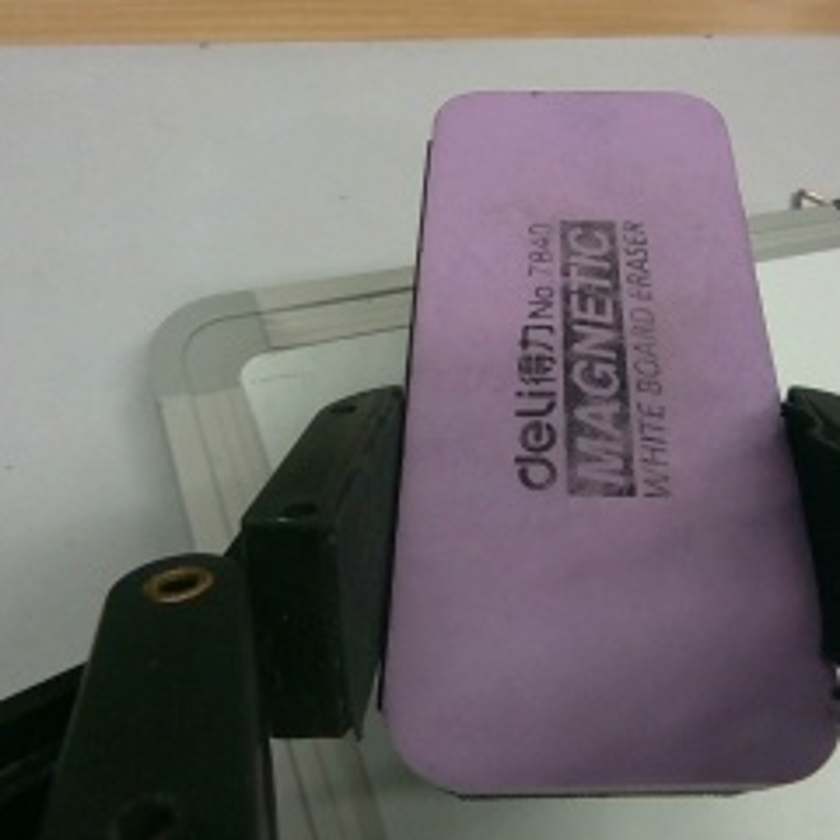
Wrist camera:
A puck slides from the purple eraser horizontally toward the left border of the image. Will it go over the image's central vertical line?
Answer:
yes
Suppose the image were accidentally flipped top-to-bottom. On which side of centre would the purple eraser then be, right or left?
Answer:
right
